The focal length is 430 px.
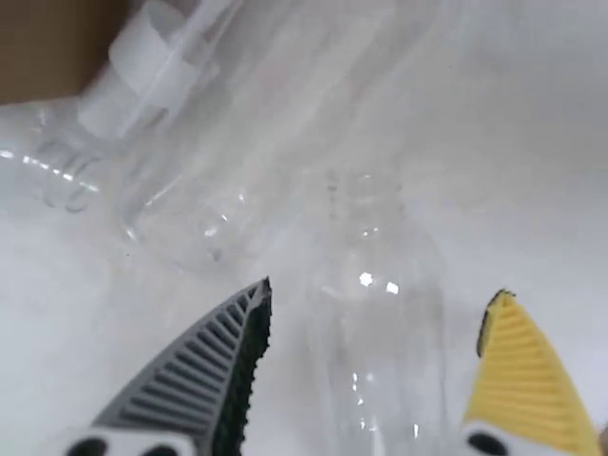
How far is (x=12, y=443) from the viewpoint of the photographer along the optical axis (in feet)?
0.645

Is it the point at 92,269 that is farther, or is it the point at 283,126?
the point at 92,269

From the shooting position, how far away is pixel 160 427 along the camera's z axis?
79 mm

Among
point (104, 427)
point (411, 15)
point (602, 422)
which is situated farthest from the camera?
point (602, 422)

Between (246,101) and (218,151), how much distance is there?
19 mm

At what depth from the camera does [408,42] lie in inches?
5.02

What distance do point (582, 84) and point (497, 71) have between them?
0.024m

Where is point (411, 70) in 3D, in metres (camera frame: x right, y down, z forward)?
(0.032, -0.048, 0.130)

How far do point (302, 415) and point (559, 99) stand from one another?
0.144 metres

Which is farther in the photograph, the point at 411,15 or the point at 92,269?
the point at 92,269

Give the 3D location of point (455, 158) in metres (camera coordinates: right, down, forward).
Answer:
(0.048, -0.022, 0.136)

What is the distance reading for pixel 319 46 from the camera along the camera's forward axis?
0.131 meters

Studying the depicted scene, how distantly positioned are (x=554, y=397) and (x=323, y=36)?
4.36 inches

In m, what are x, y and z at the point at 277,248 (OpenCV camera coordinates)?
(-0.010, 0.007, 0.152)

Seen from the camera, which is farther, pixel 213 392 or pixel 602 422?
pixel 602 422

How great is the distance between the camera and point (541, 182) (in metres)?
0.134

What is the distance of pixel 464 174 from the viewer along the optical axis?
0.137 metres

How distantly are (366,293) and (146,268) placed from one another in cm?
8.2

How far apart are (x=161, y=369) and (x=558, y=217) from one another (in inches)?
4.89

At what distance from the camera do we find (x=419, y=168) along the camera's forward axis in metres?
0.138

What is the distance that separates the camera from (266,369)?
0.551 ft

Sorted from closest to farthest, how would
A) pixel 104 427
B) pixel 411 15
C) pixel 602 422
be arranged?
1. pixel 104 427
2. pixel 411 15
3. pixel 602 422

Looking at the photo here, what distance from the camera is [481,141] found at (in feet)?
0.436
